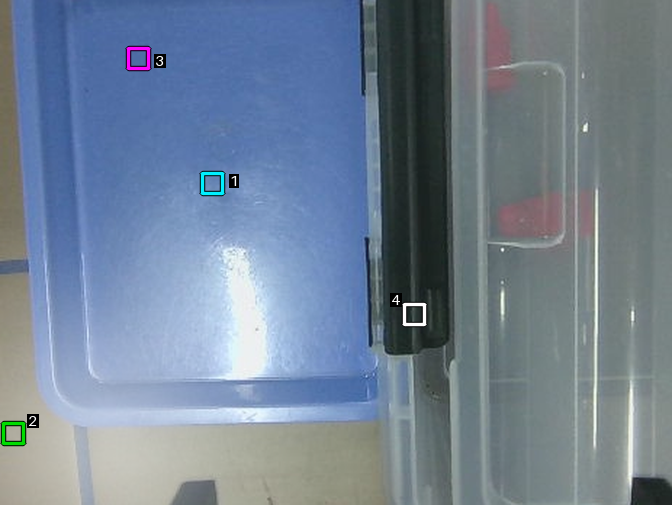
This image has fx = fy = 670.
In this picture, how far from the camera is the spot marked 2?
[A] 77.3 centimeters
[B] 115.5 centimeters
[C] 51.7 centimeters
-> [C] 51.7 centimeters
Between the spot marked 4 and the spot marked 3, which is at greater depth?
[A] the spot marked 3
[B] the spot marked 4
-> [A] the spot marked 3
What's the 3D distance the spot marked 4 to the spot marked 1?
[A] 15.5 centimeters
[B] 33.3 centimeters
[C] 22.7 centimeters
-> [C] 22.7 centimeters
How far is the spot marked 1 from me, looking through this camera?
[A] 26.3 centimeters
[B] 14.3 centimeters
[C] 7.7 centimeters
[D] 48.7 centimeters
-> [D] 48.7 centimeters
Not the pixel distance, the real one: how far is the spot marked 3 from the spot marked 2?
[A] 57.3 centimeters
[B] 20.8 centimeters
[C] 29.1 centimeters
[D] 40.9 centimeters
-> [C] 29.1 centimeters
